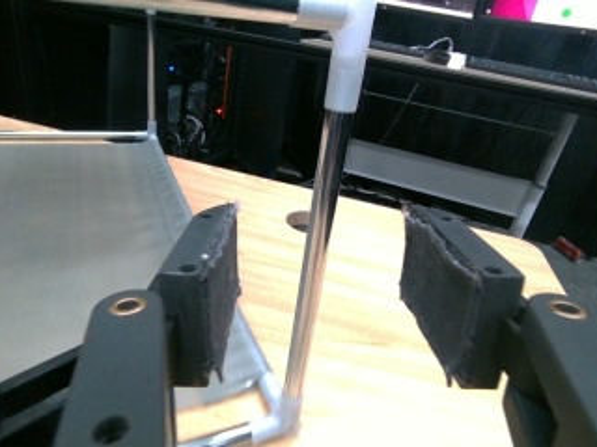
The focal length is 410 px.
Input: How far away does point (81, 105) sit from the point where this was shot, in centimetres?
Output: About 138.6 cm from the camera.
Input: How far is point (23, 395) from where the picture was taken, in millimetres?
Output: Its depth is about 61 mm.
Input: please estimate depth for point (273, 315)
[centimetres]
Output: Estimated at 29.4 cm.
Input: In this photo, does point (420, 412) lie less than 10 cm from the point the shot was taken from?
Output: No.
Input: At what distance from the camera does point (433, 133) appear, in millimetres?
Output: About 1757 mm from the camera.
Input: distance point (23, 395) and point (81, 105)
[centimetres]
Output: That's roughly 156.9 cm.
